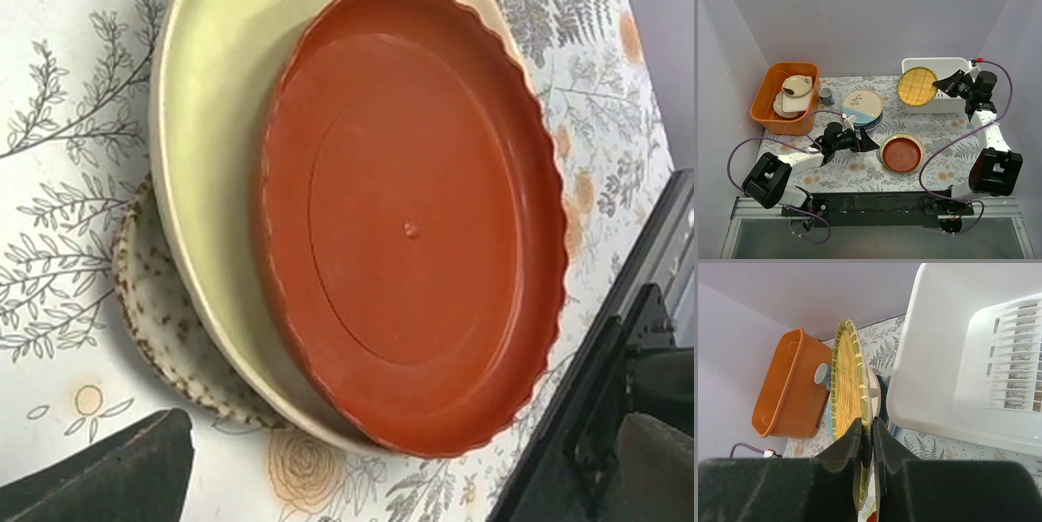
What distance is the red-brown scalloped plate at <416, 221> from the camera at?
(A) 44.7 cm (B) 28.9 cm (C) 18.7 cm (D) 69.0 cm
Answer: (B)
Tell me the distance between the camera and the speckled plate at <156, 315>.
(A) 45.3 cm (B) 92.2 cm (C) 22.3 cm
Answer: (C)
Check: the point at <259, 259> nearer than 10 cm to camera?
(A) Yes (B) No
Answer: (B)
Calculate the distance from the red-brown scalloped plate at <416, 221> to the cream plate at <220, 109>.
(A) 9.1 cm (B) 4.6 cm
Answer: (A)
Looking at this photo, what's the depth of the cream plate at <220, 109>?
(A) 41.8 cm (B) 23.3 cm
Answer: (B)
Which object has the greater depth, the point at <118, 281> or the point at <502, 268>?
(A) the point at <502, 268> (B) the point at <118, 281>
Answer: (A)
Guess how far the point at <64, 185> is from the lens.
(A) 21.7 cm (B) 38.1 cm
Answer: (A)
